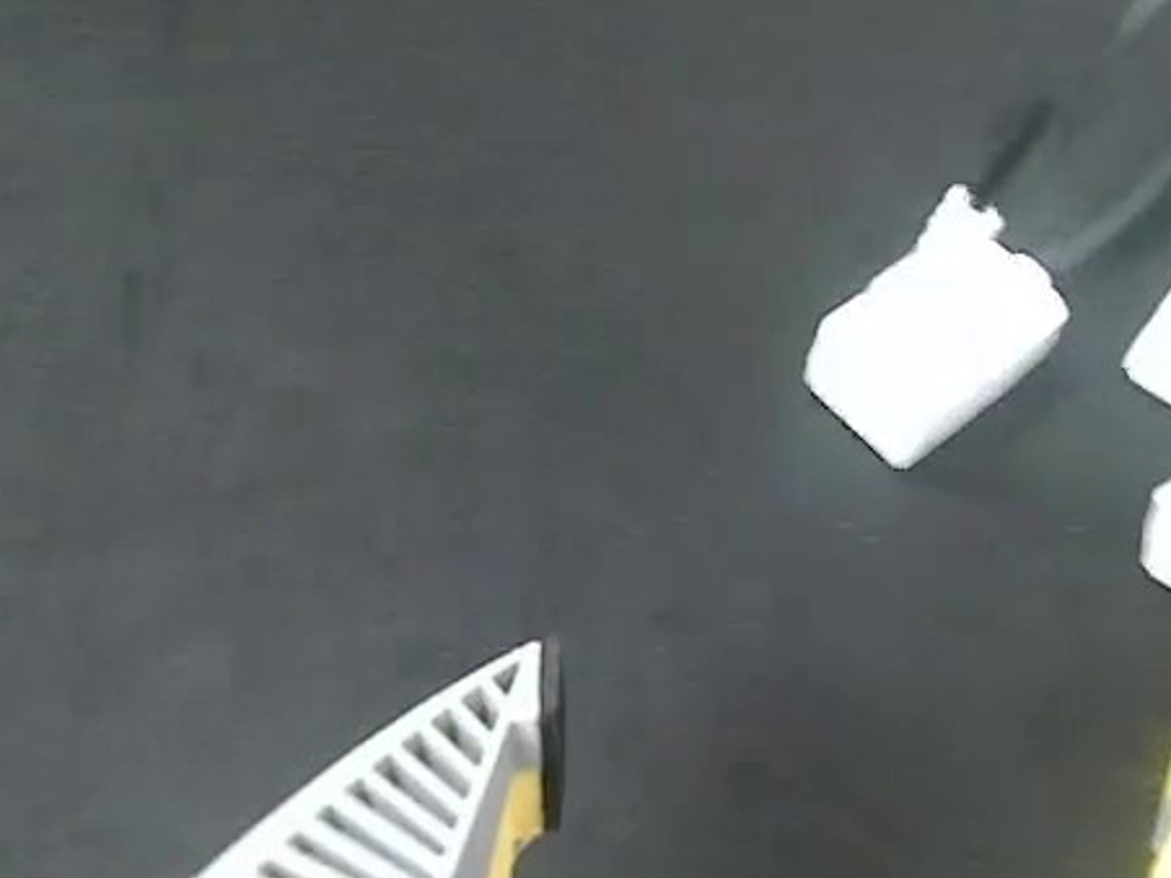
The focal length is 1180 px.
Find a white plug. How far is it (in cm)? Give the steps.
Position in the image: (946, 330)
Endpoints: (846, 424), (1015, 255)
Size in pixels = √((1015 - 846)² + (424 - 255)²) = 239 px
Actual size ≈ 5.1 cm
Depth = focal length × actual size / size in pixels = 1180 × 5.1 / 239 = 25.2 cm
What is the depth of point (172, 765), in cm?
20.3
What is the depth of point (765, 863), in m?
0.20
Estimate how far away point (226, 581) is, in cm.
22.1
